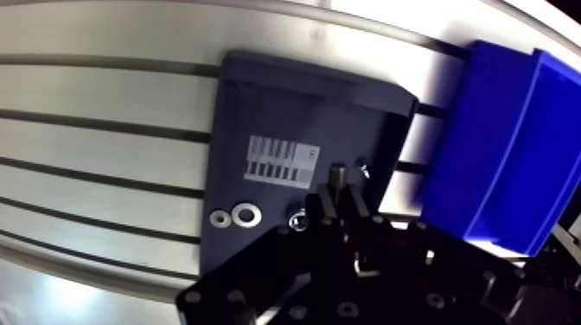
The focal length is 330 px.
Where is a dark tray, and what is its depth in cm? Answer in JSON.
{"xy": [285, 113], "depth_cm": 22.4}
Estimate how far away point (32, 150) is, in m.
0.24
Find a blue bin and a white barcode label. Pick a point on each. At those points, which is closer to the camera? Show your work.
Blue bin: pixel (501, 147), depth ≈ 17.0 cm
White barcode label: pixel (281, 161), depth ≈ 24.1 cm
Comparison: 17.0 < 24.1
Closer to the camera: blue bin
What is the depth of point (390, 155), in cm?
22.3
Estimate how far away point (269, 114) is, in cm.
22.4
